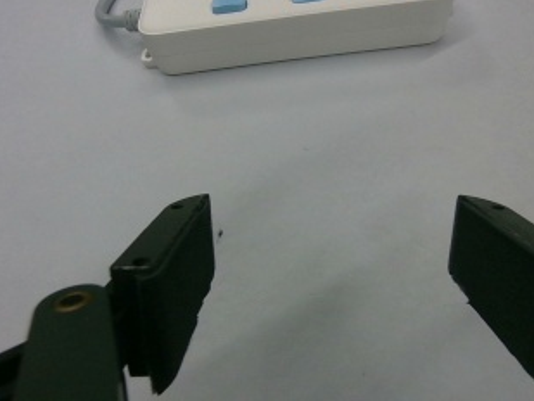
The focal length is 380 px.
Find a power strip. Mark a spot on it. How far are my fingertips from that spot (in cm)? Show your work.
Where the fingertips would meet: pixel (336, 215), depth ≈ 11.2 cm
Power strip: pixel (299, 19), depth ≈ 18.8 cm
Ahead = object depth - fingertip depth = 18.8 - 11.2 = 7.6 cm
Right of the fingertips ≈ -1.1 cm
Down from the fingertips ≈ -9.4 cm
Distance = √(ahead² + right² + down²) = √(7.6² + (-1.1)² + (-9.4)²) = 12.1 cm
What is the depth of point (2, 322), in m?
0.147
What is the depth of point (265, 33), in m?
0.194
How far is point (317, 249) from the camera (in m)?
0.151
